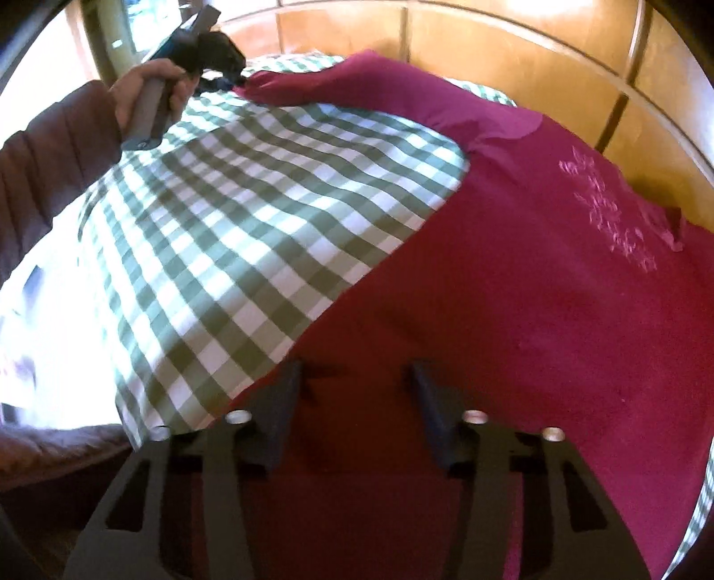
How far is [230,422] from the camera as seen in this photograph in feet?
0.241

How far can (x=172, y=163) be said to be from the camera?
8.66 inches

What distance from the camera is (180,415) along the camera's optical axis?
121mm

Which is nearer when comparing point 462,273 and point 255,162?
point 462,273

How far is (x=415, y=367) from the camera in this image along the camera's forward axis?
12.1cm

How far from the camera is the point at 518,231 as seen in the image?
0.539ft

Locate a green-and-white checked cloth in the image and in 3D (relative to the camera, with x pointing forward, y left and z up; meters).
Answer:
(268, 201), at (0.189, 0.066, 0.073)

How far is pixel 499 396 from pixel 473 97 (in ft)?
0.912

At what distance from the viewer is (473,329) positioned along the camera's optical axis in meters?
0.138

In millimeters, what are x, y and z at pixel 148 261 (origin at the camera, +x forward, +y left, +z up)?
(169, 162, 31)

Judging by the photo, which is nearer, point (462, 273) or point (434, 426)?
point (434, 426)

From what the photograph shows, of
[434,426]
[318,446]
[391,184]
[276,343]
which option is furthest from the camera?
[391,184]

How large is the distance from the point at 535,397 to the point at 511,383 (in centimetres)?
1.8

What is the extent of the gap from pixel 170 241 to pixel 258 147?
12.8 centimetres

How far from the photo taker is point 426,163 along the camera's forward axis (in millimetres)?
204

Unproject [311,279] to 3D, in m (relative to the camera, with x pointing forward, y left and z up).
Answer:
(0.156, 0.026, 0.012)

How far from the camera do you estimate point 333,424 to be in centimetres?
12.0

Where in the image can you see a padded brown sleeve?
(45,170)

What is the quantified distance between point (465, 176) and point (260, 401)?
210mm
